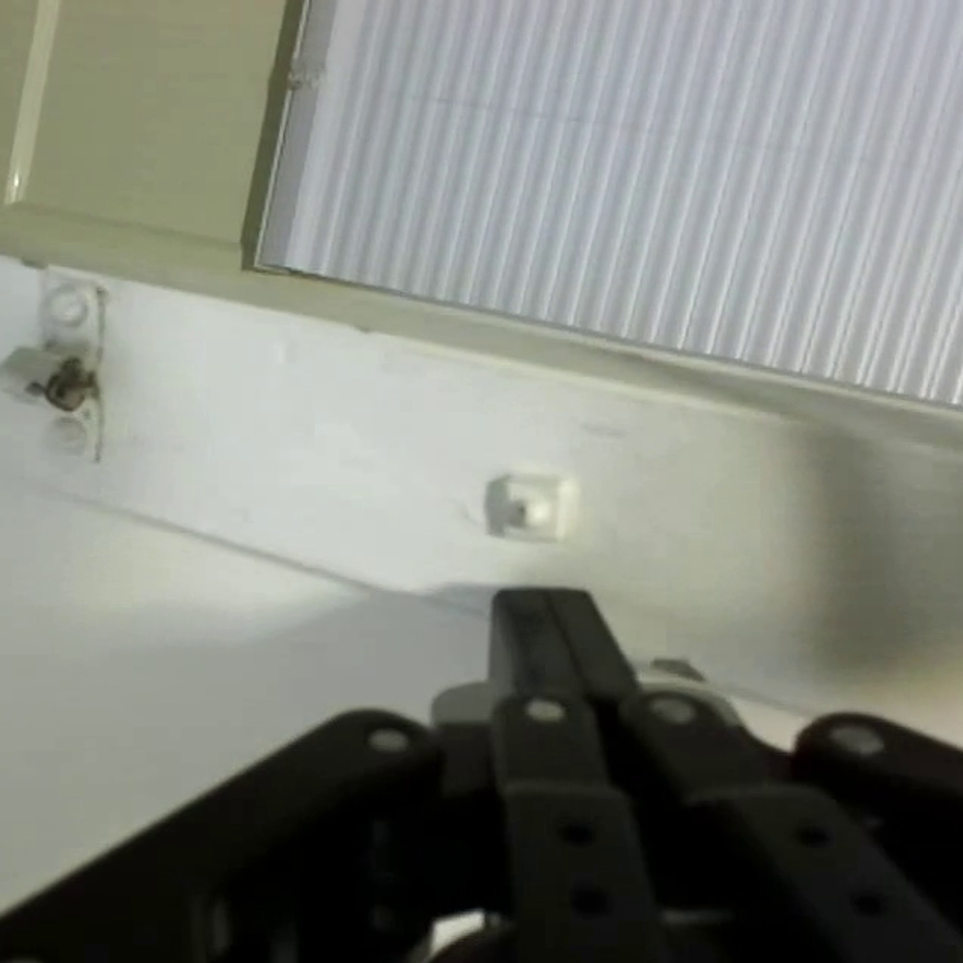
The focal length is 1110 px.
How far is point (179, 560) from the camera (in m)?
0.192
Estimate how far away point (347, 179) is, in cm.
32.7
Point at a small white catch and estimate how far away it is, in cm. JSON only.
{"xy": [532, 506], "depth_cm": 16.5}
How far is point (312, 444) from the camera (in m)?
0.176
